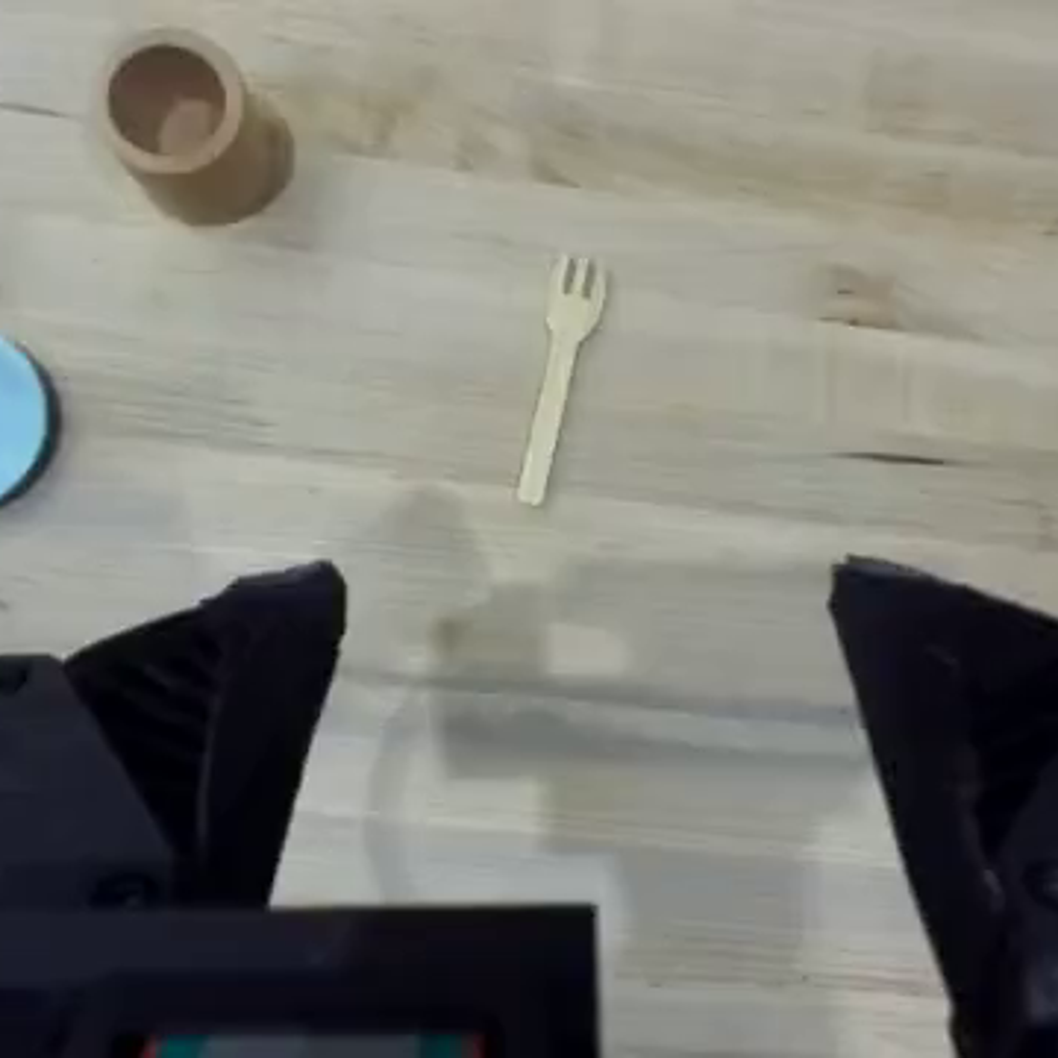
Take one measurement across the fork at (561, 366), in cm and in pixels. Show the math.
True size ≈ 11.2 cm
Edge pixels: (534, 505), (584, 257)
Size in pixels = sqrt((584 - 534)^2 + (505 - 257)^2) = 253 px
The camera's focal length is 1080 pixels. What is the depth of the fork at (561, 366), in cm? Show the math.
Distance from the camera = focal length * true size / size in pixels = 1080 * 11.2 / 253 = 47.8 cm
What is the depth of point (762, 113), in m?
0.49
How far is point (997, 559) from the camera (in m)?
0.48
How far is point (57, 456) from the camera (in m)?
0.45
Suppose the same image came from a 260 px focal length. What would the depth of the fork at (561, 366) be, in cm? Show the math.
Distance from the camera = focal length * true size / size in pixels = 260 * 11.2 / 253 = 11.5 cm
